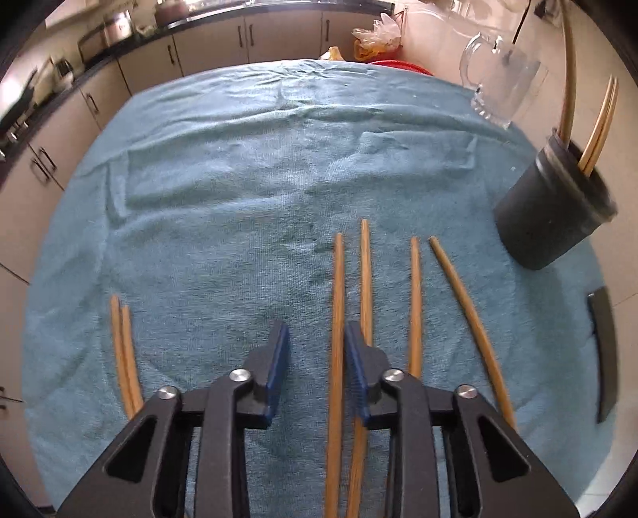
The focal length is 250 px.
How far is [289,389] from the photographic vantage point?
0.377 feet

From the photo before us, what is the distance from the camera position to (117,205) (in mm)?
160

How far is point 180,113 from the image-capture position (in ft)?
0.73

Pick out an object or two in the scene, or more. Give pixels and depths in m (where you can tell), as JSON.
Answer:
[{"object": "blue towel", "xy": [239, 191], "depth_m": 0.168}, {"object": "glass mug", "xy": [503, 88]}]

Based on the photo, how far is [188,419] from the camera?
6.5cm

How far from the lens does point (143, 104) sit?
0.25 m

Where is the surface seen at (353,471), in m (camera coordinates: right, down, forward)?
(0.019, 0.108, 0.094)

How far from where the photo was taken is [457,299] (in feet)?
0.46

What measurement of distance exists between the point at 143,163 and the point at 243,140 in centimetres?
10.7

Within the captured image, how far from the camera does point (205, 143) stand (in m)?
0.19

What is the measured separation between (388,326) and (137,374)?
154 mm

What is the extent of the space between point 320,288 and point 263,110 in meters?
0.20

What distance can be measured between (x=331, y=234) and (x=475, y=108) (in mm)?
370

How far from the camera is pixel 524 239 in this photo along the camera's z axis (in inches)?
5.54

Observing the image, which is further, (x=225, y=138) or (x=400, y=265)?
(x=225, y=138)

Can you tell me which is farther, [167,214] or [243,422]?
[167,214]

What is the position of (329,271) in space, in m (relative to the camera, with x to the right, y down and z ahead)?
(0.007, 0.003, 0.144)
